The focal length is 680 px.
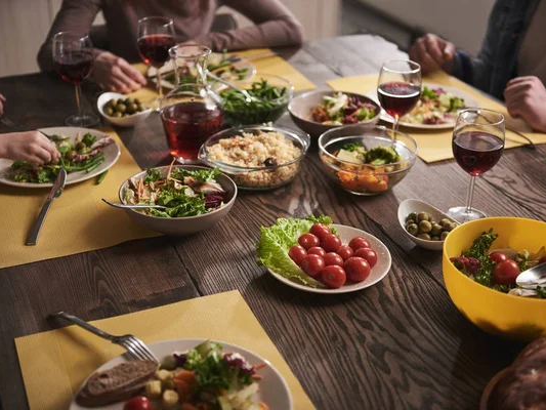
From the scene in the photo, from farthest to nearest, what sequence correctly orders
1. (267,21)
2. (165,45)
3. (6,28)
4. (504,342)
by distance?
1. (6,28)
2. (267,21)
3. (165,45)
4. (504,342)

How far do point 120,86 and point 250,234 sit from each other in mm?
960

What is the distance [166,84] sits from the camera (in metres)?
2.23

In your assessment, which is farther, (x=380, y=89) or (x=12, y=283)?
(x=380, y=89)

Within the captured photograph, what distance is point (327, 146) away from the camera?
5.89 ft

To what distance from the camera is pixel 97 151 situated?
5.86 feet

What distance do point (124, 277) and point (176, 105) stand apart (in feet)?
2.04

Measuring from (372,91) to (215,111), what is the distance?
0.63 m

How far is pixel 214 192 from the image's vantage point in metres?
1.53

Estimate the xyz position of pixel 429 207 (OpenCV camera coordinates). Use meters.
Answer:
(0.34, 0.01, 1.50)

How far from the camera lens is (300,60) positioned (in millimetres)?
2524

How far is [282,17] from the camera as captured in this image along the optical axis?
273 cm

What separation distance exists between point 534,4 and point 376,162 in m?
1.38

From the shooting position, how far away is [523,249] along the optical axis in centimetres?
128

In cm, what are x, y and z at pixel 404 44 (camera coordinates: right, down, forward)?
(107, -130, 557)

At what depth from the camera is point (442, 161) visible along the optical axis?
1.81m

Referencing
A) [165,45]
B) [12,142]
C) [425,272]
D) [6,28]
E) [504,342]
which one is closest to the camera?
[504,342]

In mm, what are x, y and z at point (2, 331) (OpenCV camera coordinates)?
(-463, 217, 1172)

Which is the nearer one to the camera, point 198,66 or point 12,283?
point 12,283

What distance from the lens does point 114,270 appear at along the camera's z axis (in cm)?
135

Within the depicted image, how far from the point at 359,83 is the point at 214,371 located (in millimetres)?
1499

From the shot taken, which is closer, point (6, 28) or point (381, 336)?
point (381, 336)

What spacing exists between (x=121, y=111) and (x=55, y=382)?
1.10 m
